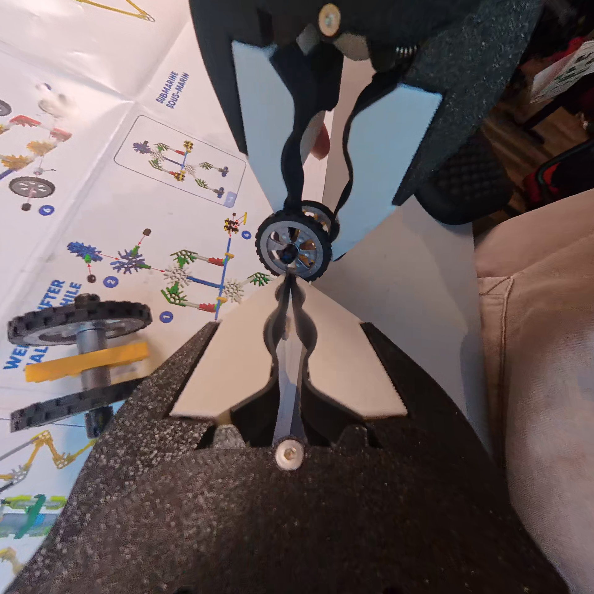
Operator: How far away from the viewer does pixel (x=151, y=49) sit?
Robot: Close to 19.0cm.
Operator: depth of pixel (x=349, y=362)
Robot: Somewhere near 7.9cm.
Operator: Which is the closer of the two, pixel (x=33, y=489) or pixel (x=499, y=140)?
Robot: Pixel (x=33, y=489), by the look of it.
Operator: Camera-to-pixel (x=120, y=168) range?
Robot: Approximately 15.4cm.
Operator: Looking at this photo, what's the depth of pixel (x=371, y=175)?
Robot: It's 9.7cm away.
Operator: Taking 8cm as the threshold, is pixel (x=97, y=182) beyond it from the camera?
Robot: Yep
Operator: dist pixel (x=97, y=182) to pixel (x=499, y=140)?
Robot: Just about 267.1cm.
